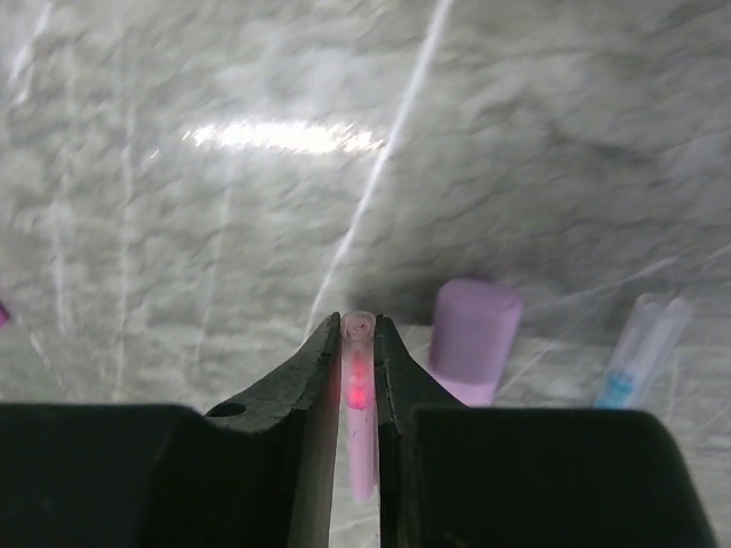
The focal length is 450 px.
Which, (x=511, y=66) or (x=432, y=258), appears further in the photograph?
(x=432, y=258)

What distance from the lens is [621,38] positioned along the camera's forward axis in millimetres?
96

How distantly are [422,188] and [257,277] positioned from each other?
0.069m

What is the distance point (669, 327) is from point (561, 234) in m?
0.041

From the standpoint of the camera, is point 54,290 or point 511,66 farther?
point 54,290

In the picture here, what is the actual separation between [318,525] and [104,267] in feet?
0.451

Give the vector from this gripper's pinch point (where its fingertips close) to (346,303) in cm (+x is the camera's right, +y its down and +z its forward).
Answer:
(-0.4, -0.7, 0.8)

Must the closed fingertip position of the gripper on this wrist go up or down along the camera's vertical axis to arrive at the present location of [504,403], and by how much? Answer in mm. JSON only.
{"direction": "down", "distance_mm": 31}

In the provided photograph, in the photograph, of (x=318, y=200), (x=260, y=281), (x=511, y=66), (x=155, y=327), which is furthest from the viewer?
(x=155, y=327)

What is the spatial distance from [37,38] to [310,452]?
0.137 m

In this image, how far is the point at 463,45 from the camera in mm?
104

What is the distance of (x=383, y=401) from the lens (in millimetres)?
82

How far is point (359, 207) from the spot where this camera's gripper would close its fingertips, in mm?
41

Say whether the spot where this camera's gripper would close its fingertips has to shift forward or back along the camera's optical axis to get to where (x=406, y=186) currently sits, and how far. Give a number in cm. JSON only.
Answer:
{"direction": "back", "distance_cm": 2.2}

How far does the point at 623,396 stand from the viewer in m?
0.142

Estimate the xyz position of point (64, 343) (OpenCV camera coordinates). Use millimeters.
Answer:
(-146, 34, 210)

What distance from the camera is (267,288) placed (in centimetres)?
16.1

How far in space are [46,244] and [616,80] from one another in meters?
0.200

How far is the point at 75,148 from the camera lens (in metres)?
0.145

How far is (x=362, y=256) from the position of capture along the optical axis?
14.4cm

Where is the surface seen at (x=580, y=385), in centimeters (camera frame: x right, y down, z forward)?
(7.2, 3.9, 15.5)

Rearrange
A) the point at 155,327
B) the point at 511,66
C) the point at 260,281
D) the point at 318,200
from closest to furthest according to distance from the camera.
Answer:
the point at 511,66 → the point at 318,200 → the point at 260,281 → the point at 155,327

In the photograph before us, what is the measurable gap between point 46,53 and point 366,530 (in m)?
0.258

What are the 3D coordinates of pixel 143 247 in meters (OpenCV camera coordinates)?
(-0.084, -0.009, 0.163)

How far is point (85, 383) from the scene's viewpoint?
8.94 inches

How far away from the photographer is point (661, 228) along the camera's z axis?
11.8cm

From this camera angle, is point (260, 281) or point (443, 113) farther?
point (260, 281)
